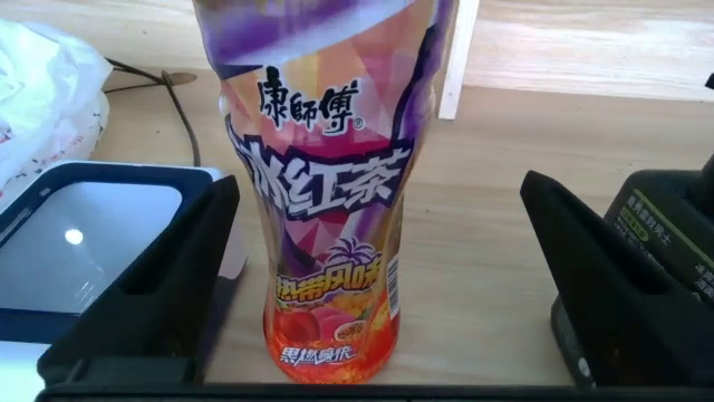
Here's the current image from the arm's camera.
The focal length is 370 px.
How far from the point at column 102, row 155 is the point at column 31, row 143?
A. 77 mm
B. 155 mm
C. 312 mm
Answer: A.
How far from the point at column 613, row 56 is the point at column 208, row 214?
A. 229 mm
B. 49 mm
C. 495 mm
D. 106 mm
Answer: C.
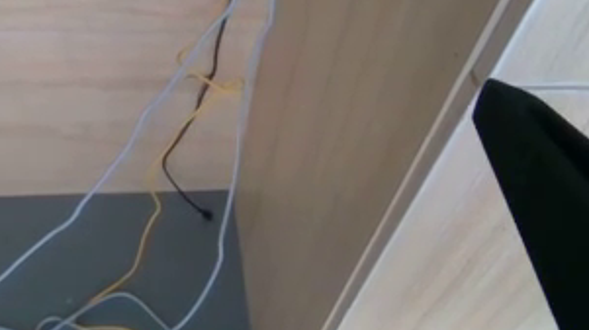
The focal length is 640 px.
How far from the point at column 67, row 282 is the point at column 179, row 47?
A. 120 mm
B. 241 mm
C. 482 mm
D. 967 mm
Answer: C.
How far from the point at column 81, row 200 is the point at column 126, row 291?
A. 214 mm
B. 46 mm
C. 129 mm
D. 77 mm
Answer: A.
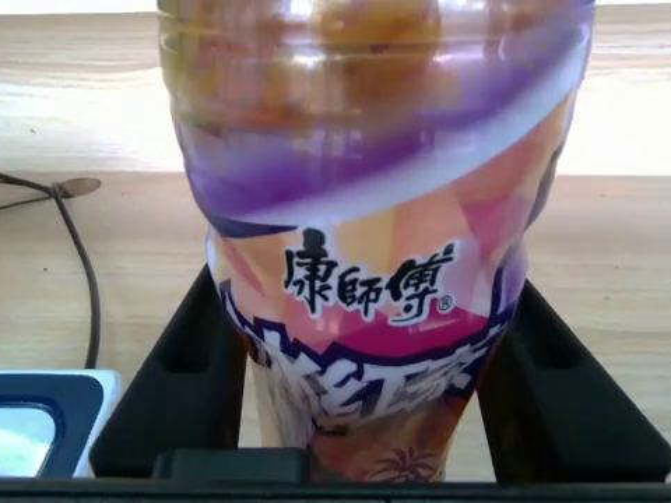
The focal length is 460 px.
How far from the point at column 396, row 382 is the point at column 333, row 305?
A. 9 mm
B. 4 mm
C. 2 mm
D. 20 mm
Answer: D.
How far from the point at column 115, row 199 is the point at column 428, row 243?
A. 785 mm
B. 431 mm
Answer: B.
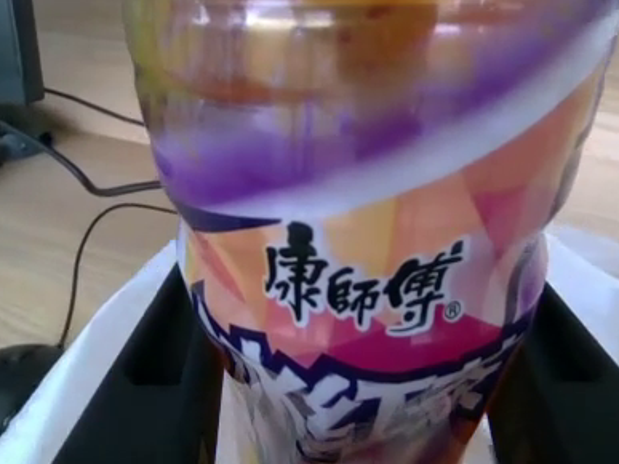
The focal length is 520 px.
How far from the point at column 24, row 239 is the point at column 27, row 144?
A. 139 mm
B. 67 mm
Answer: A.
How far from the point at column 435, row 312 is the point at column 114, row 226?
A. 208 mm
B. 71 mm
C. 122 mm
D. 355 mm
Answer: D.
